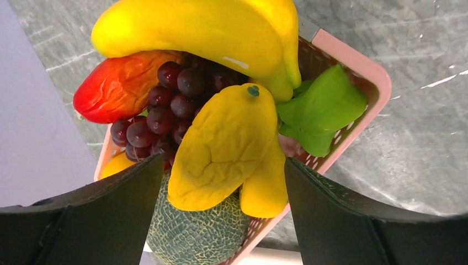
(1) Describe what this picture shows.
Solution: A pink container of colourful, possibly artificial fruit and vegetables sits on a grey marbled surface, with dark gripper fingers reaching in from the bottom.
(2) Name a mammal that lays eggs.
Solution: the platypus
(3) How far is the pink basket located at x=358, y=74 from me, looking through this camera? Round it. Reply in plain English.
Solution: The pink basket located at x=358, y=74 appears at a camera distance of 16cm.
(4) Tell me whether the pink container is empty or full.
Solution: The pink container is full of fruit and vegetables.
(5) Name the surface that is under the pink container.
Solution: a grey marbled surface
